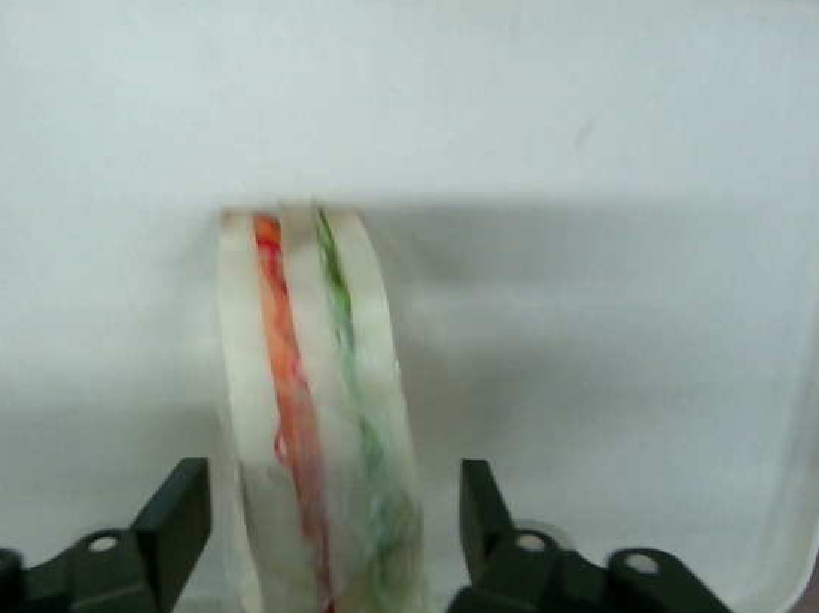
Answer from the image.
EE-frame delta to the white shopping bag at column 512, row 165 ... Not found.
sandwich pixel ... column 319, row 451
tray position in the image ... column 79, row 109
